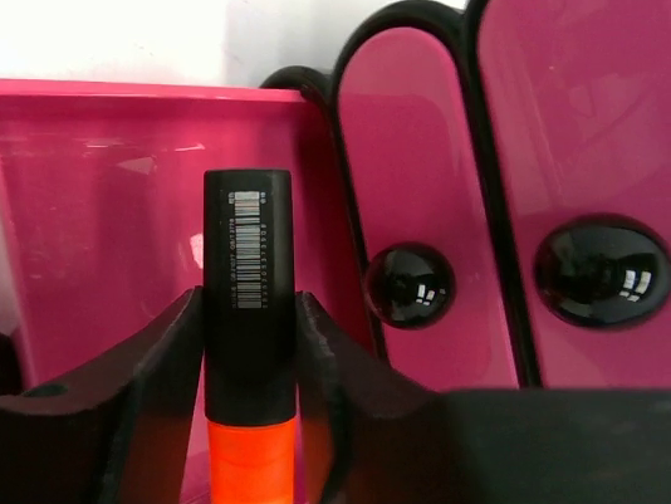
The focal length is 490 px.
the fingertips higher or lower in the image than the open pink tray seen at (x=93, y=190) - lower
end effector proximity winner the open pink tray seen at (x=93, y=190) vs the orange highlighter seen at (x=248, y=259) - the orange highlighter
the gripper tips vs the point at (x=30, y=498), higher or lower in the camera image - higher
